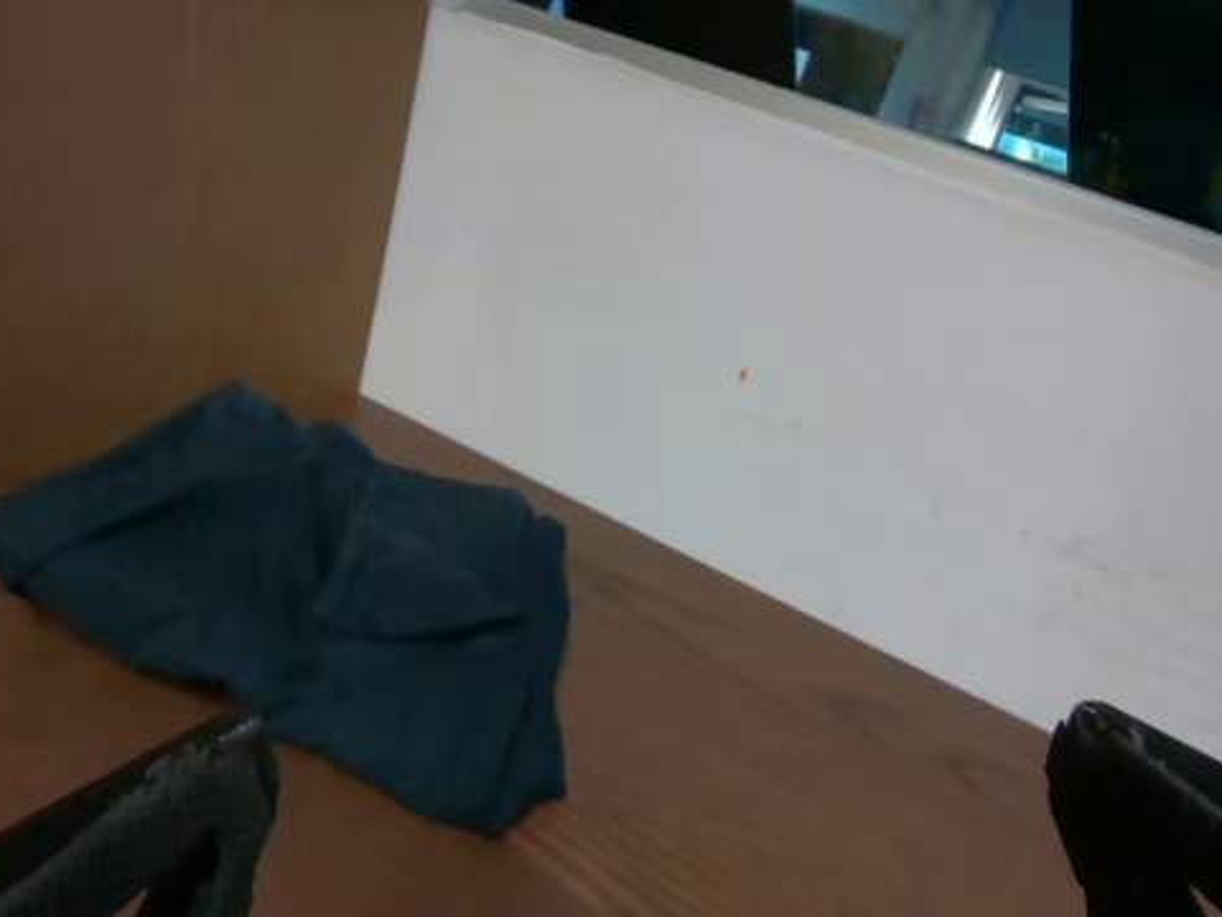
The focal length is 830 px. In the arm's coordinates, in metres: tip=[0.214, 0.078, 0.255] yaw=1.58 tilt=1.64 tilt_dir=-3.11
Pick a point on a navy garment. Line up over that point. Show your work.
Navy garment: pixel (299, 574)
Going straight down, the gripper lands: below the image
Offset right in the image ≈ -0.140 m
Offset up in the image ≈ 0.335 m
Image right, in the arm's axes = (cos(yaw), sin(yaw)) = (cos(1.58), sin(1.58)) = (-0.009, 1.000)
Image up, in the arm's axes = (-sin(yaw), cos(yaw)) = (-1.000, -0.009)
Move = offset right × image right + offset up × image up = -0.140 × (-0.009, 1.000) + 0.335 × (-1.000, -0.009) = (-0.334, -0.143) m
Target = tip + move = (0.214, 0.078) + (-0.334, -0.143) = (-0.120, -0.065) m
Distance to move = √((-0.334)² + (-0.143)²) = 0.363 m
Lined up before the move (within 0.02 m)? 0.363 ≥ 0.02, so no
